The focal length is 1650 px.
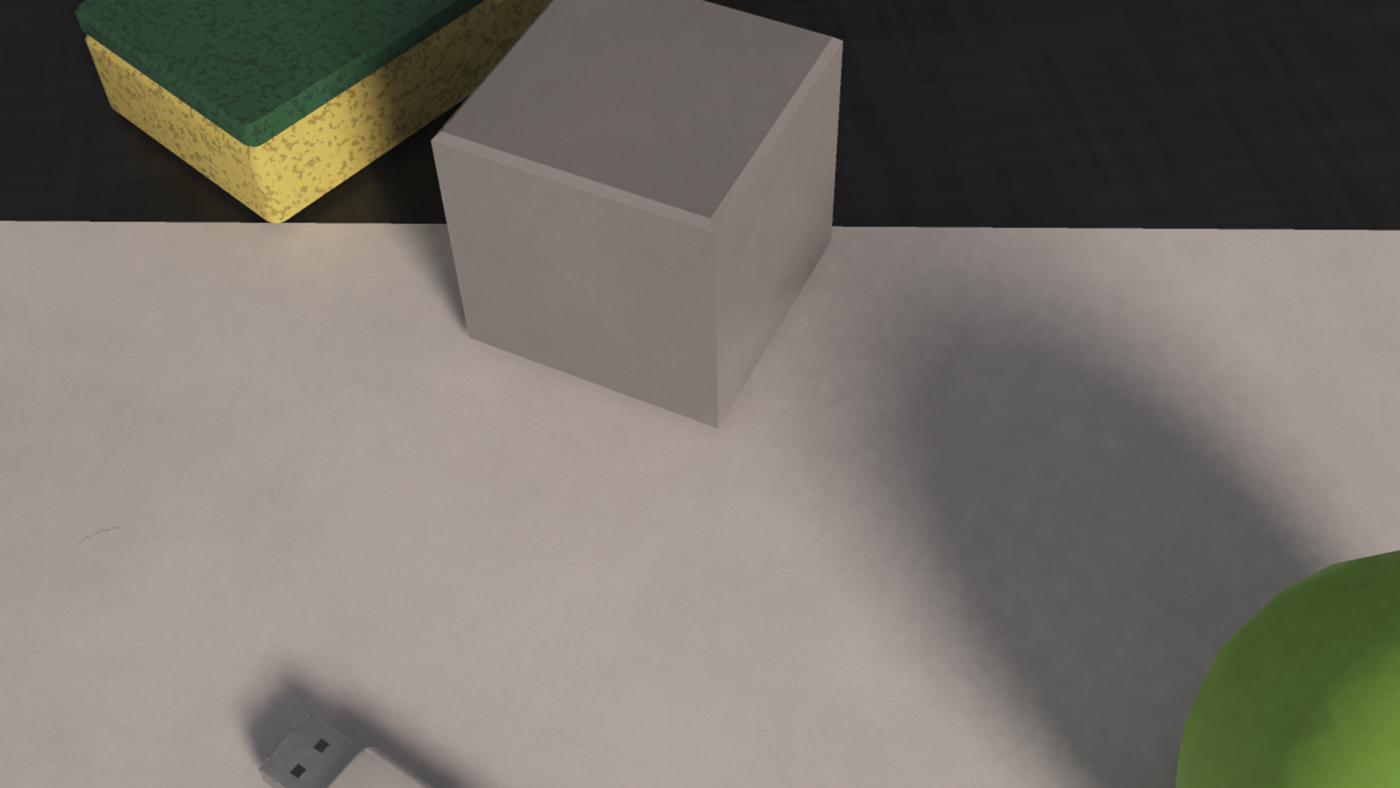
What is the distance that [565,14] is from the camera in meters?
0.301

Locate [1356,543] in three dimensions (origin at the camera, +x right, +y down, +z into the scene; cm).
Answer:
(11.5, 2.6, 28.8)

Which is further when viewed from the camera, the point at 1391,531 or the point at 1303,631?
the point at 1391,531

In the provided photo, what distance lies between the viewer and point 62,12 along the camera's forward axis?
0.392m

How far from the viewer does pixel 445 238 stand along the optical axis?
0.341m

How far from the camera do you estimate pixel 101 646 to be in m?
0.280

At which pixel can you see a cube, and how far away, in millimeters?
[644, 193], 270 millimeters

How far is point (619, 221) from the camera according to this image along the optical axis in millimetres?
275

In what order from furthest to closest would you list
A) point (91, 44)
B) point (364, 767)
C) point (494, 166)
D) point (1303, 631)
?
point (91, 44) → point (494, 166) → point (364, 767) → point (1303, 631)

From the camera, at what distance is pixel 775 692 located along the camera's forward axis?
0.272m

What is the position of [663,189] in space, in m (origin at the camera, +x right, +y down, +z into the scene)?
(-0.006, -0.034, 0.271)

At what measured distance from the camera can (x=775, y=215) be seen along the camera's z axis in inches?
11.58

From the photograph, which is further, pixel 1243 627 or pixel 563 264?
pixel 563 264

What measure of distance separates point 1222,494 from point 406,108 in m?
0.185

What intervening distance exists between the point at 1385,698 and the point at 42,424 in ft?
0.779

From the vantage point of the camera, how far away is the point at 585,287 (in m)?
0.292

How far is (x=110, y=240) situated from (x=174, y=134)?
27 mm

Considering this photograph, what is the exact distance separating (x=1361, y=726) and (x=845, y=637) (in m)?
0.096
